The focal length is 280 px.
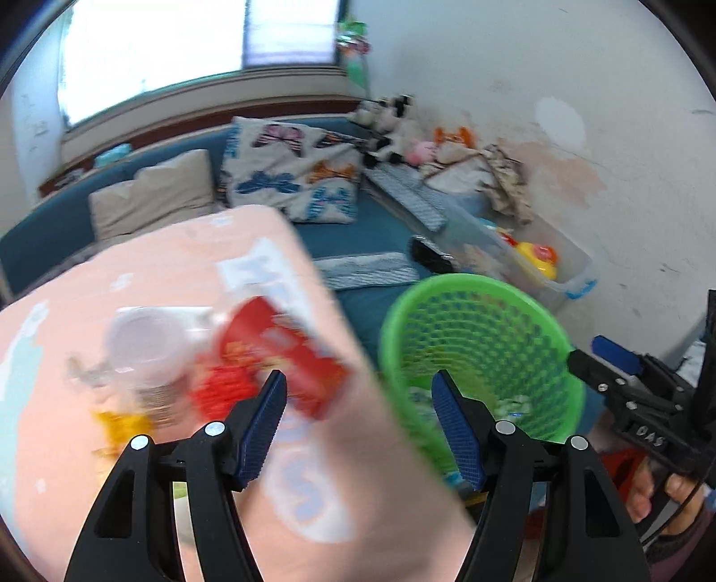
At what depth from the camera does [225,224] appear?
0.435 meters

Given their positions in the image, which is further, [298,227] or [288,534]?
[298,227]

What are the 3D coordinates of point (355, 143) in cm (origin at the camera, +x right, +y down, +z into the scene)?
(-0.6, -71.8, 107.9)

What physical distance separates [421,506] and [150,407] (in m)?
0.228

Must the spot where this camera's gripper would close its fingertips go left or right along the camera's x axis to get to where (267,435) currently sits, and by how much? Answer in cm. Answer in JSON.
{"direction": "left", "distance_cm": 3.1}

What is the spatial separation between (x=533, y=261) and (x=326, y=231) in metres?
0.707

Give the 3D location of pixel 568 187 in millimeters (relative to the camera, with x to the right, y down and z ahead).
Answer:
(635, -352, 588)

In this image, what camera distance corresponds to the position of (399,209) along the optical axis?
3.483 ft

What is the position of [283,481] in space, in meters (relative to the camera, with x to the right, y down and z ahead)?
(-0.061, 0.146, 0.188)

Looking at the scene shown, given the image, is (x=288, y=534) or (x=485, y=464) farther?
(x=288, y=534)

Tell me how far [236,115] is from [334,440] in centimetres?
146.8

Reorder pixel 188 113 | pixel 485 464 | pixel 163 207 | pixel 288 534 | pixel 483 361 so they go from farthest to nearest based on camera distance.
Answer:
pixel 188 113 > pixel 163 207 > pixel 483 361 > pixel 288 534 > pixel 485 464

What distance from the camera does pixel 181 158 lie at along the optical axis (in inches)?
32.11

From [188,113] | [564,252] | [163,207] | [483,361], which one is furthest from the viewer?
[188,113]

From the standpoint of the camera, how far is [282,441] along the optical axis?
21.3 centimetres

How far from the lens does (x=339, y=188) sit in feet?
3.419

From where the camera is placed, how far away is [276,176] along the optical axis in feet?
3.125

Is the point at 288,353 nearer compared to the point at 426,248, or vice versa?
the point at 288,353

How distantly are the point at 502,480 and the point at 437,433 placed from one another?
179mm

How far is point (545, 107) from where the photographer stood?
1.742ft

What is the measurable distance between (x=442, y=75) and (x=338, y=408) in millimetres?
1251

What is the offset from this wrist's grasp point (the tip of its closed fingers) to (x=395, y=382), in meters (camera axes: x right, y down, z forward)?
(0.035, 0.036, 0.114)

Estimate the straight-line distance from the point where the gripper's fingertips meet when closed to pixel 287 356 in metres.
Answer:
0.087

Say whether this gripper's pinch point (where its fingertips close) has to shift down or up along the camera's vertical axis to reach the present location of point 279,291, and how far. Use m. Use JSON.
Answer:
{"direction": "up", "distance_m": 0.051}

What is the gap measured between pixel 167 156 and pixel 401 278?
1.067 m

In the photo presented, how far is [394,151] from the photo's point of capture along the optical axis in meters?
1.014

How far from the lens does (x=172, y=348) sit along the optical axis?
16.5cm
